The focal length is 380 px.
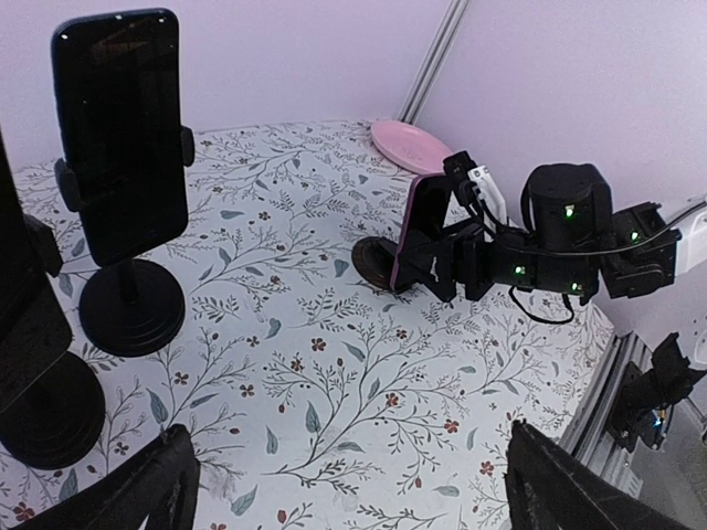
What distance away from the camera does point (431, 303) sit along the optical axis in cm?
48.5

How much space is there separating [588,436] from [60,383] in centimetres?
61.2

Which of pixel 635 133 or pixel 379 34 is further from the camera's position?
pixel 379 34

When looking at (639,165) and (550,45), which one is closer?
(639,165)

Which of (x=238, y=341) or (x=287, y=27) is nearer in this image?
(x=238, y=341)

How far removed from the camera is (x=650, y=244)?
0.256m

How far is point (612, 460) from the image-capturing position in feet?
1.260

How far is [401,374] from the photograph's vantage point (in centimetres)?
39.3

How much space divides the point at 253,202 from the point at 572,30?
0.673 metres

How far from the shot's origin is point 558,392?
447mm

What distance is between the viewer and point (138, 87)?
0.534 ft

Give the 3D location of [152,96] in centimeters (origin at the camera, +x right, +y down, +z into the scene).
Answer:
(-10.7, -8.9, 17.2)

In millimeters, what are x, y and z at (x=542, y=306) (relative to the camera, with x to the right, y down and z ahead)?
(321, 77, 567)

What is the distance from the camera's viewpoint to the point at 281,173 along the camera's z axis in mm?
574

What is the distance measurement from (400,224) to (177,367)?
393mm

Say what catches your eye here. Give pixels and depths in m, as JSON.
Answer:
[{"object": "black stand", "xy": [130, 309], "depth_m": 0.317}, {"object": "purple-cased phone", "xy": [423, 226], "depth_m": 0.422}, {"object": "black phone", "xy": [119, 127], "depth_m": 0.166}]

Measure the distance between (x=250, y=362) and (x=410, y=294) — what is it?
0.753 feet

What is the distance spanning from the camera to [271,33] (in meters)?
0.532
